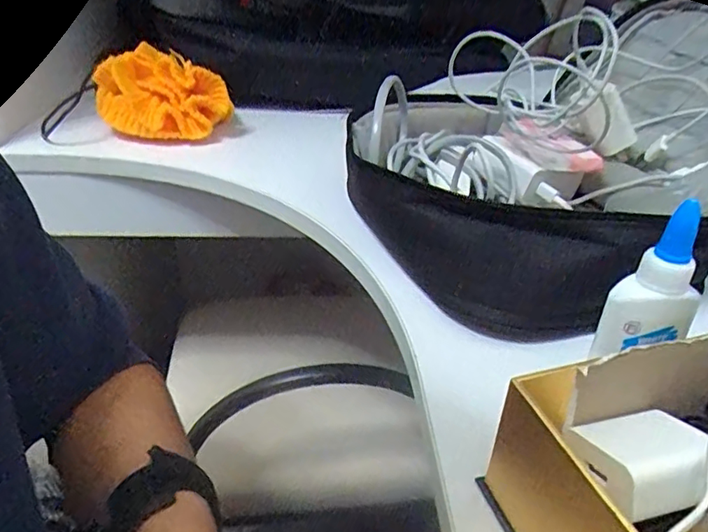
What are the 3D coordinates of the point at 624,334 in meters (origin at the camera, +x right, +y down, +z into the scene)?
(0.122, 0.031, 0.247)

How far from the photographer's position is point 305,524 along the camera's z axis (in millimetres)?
641

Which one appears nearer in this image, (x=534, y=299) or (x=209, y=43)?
(x=534, y=299)

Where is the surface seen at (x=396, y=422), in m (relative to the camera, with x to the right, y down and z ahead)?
(0.054, 0.198, 0.696)

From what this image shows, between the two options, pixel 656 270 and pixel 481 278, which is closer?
pixel 656 270

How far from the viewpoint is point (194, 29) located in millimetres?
607

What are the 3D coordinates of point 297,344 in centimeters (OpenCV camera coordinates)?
(-9.0, 12.5, 87.8)

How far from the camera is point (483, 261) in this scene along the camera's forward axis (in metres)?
0.316

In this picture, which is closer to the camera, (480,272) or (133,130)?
(480,272)

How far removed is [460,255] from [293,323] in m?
0.610

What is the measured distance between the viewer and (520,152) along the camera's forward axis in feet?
1.357

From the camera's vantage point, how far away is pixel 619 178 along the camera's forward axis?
41.7 cm

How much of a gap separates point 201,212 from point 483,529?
0.441 m

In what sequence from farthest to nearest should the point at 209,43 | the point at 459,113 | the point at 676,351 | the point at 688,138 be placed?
the point at 209,43
the point at 459,113
the point at 688,138
the point at 676,351

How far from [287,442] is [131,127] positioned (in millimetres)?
390

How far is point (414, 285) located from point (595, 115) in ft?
0.543

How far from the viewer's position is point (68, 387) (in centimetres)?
30.9

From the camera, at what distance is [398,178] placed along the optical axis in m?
0.318

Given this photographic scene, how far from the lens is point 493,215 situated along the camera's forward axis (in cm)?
29.5

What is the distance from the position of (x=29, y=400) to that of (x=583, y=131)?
0.398 meters

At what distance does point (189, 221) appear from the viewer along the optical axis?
1.881 feet

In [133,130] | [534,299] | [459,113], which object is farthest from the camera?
[133,130]

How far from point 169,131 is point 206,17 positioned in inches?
6.15
